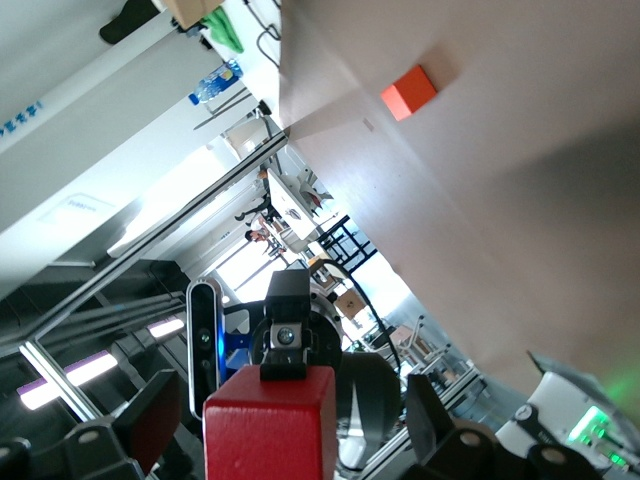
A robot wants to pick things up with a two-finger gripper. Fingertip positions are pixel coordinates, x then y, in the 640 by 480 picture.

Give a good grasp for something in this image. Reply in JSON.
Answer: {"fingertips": [[397, 69], [424, 111]]}

